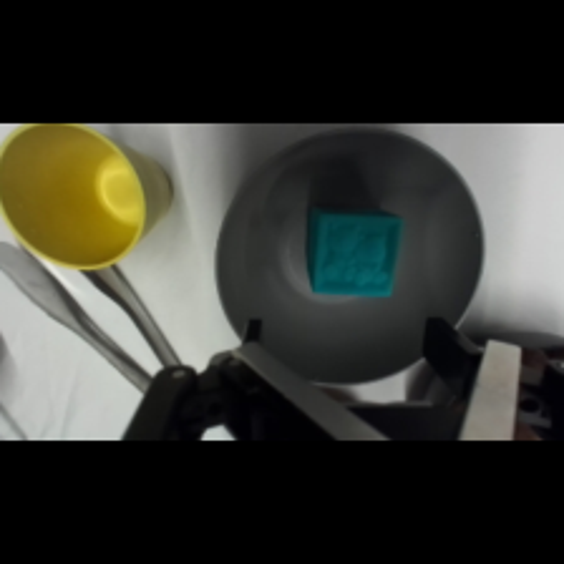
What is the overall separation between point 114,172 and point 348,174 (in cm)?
17.5

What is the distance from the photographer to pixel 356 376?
0.232 m

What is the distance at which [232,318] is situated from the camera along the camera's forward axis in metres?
0.208

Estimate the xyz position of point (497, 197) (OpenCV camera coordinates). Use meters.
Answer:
(0.169, -0.070, 0.241)

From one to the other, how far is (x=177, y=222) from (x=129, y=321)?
0.101 m

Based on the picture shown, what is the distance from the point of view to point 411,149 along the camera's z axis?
179 millimetres

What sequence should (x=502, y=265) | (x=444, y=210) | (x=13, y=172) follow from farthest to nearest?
(x=502, y=265) > (x=444, y=210) > (x=13, y=172)

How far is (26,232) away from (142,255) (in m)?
0.084

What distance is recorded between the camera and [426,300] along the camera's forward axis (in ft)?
0.766

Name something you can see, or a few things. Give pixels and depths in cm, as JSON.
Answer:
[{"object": "grey bowl", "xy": [265, 270], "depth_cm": 23.9}, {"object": "yellow cup", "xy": [69, 192], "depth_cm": 20.8}]

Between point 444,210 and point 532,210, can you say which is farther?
point 532,210

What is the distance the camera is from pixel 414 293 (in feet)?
0.788

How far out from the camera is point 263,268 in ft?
0.780

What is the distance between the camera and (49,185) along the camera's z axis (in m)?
0.191

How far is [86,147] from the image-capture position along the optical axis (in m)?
0.194

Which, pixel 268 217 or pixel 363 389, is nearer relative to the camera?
pixel 268 217

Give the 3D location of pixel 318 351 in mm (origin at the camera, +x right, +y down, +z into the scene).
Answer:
(29, 53, 246)

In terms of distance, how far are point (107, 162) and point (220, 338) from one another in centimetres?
16.6
